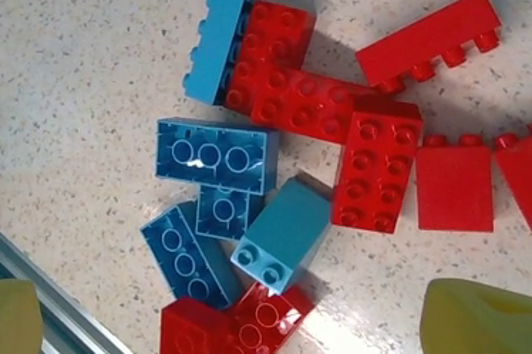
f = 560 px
Question: How far are the pincers' tips from the loose bricks @ x=333, y=138? Give it in millimeters. Just the number.
Answer: 196

